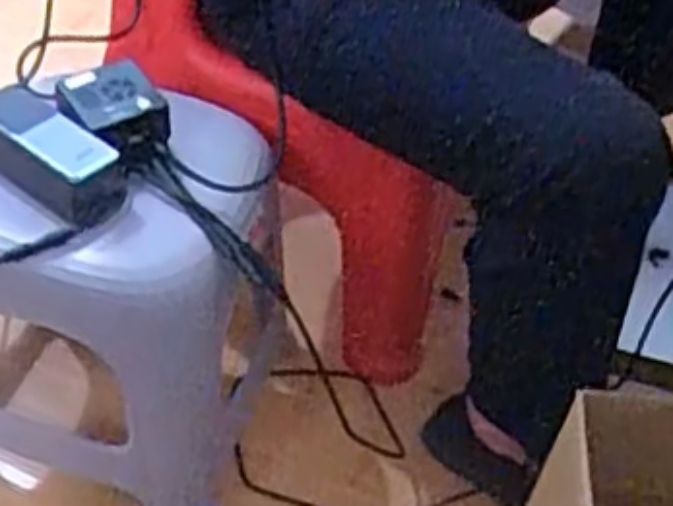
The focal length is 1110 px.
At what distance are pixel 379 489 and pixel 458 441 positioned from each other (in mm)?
99

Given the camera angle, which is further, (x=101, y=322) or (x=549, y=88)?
(x=549, y=88)

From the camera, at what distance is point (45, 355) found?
1.208 meters

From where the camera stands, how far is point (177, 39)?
1.230m

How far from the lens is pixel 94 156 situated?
917 millimetres

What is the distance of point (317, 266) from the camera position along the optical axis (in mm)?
1277

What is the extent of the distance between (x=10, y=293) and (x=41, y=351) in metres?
0.306

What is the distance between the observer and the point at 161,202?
3.139ft

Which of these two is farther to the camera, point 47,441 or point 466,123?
point 466,123

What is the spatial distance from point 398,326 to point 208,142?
1.065ft

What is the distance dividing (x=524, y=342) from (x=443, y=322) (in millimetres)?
218

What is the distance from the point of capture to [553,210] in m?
1.093

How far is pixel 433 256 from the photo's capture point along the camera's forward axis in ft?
3.865

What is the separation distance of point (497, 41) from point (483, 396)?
347 mm

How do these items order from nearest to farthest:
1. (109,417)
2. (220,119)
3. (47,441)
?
(47,441), (220,119), (109,417)

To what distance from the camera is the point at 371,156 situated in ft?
3.570

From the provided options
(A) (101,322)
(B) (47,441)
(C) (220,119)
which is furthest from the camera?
(C) (220,119)

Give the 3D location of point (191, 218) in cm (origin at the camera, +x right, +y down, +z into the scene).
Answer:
(-12.6, -3.0, 96.0)

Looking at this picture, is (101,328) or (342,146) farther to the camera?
(342,146)

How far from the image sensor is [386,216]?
1.156 metres

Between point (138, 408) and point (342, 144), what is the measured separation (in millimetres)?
329

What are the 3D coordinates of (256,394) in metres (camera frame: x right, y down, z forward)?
(-0.087, 0.156, 1.218)

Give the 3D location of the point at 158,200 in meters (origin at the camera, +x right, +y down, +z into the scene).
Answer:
(-0.154, -0.045, 0.956)
